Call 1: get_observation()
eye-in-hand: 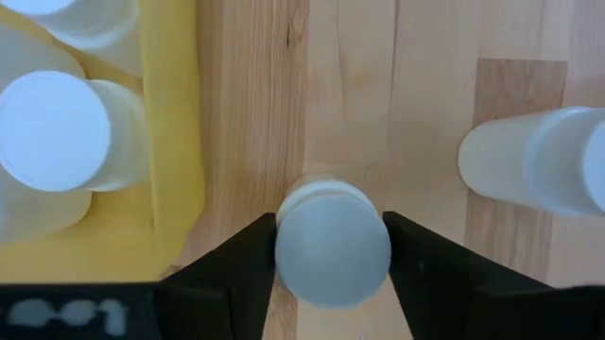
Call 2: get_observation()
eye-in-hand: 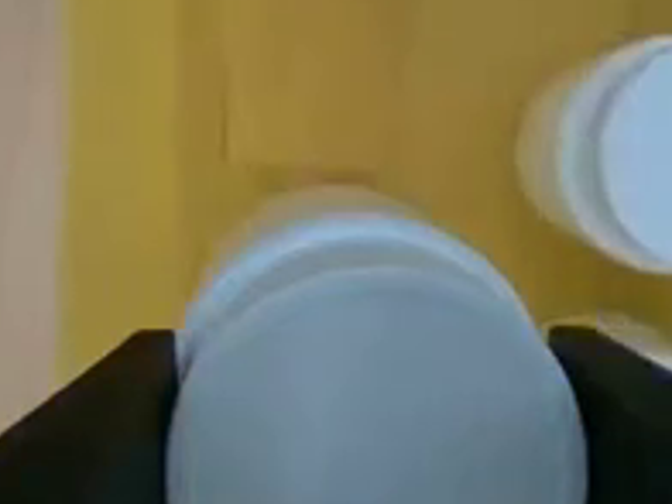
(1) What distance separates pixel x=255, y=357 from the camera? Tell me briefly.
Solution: About 9.1 centimeters.
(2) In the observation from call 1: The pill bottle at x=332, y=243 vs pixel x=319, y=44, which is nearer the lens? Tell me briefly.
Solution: The pill bottle at x=332, y=243, it seems.
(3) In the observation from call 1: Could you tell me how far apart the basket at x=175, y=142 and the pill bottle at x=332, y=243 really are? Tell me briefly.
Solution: About 7.1 centimeters apart.
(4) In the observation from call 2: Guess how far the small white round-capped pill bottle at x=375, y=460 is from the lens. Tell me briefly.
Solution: Around 9.2 centimeters.
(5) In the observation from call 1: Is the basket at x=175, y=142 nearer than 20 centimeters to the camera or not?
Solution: yes
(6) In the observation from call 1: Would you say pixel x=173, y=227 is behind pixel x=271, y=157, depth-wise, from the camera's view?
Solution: no
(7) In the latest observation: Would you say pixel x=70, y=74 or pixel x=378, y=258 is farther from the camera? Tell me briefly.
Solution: That would be pixel x=70, y=74.
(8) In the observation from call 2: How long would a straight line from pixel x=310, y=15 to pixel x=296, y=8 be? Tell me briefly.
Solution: Looks like 0.3 centimeters.
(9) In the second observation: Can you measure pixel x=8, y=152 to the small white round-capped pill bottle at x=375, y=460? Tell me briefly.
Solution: My estimate is 17.2 centimeters.
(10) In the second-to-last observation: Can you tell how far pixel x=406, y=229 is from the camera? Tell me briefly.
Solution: The depth is 8.9 centimeters.
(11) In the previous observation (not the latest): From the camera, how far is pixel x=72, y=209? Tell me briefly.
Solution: I'd say 14.4 centimeters.
